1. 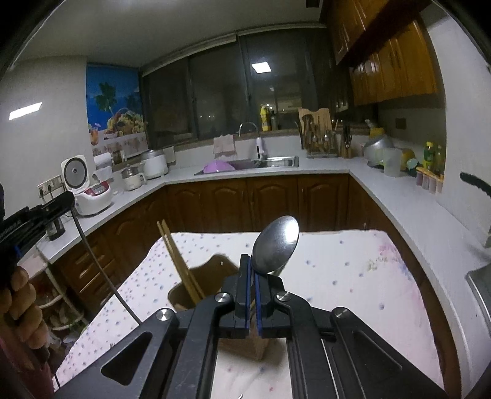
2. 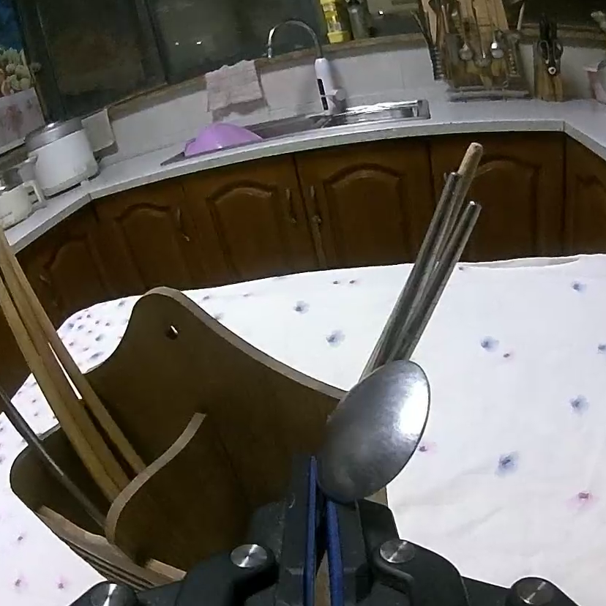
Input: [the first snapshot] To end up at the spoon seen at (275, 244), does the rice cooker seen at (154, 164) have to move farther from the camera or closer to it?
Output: closer
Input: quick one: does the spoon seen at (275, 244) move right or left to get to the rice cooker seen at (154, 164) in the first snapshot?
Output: left
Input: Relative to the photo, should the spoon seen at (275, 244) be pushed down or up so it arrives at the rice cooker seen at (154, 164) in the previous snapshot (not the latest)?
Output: up
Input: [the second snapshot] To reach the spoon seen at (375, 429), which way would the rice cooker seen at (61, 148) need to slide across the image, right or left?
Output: right
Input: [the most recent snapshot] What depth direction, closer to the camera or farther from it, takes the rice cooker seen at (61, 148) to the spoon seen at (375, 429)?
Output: closer
